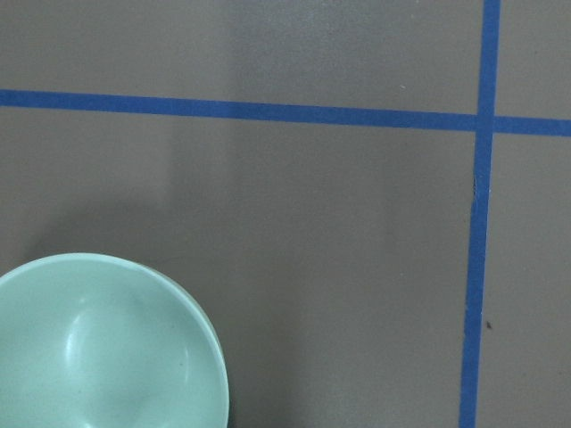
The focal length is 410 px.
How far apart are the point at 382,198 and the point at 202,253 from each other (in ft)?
0.367

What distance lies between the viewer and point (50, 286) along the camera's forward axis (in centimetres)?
20.8

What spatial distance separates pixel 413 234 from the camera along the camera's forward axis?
24.5 cm

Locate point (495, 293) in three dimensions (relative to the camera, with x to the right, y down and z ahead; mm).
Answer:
(125, 48, 244)

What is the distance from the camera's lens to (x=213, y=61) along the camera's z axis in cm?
24.6

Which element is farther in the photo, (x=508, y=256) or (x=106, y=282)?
(x=508, y=256)

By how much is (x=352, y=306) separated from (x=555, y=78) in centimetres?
18.1

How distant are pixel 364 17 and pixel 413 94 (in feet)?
0.178

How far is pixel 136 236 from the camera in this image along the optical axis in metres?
0.247

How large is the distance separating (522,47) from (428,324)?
0.174m

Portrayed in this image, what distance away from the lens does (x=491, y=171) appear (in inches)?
9.61

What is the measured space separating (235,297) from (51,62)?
18.0 centimetres

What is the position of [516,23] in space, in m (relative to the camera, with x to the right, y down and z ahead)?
(0.137, -0.113, 0.244)

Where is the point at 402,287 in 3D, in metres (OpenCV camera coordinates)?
(0.070, 0.045, 0.245)

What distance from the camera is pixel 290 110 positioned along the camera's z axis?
0.246 meters

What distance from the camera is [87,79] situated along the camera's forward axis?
9.74 inches

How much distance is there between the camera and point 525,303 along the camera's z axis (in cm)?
24.4

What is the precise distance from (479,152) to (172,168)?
0.183 meters

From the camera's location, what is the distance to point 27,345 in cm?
22.0
